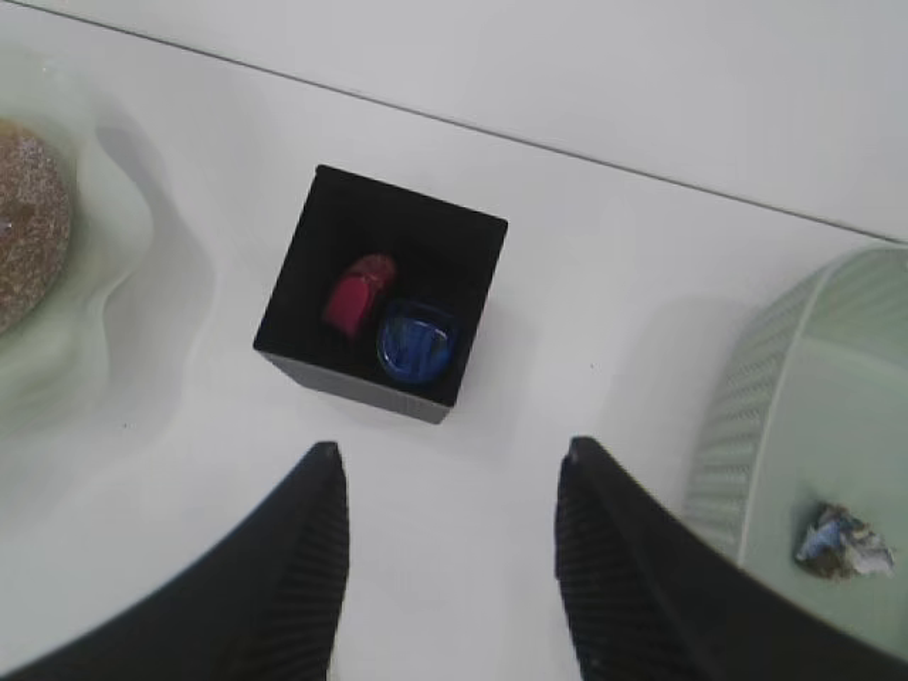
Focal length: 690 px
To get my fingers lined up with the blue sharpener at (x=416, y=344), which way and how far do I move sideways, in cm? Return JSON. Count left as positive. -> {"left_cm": 1.2}
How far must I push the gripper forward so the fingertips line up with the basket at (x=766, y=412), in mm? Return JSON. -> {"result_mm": 111}
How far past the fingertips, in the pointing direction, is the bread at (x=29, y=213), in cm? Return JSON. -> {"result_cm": 19.4}
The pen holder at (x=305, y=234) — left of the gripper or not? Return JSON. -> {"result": true}
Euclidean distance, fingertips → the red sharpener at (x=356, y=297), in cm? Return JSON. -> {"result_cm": 17.0}
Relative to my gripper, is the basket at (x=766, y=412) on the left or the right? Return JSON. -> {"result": "right"}
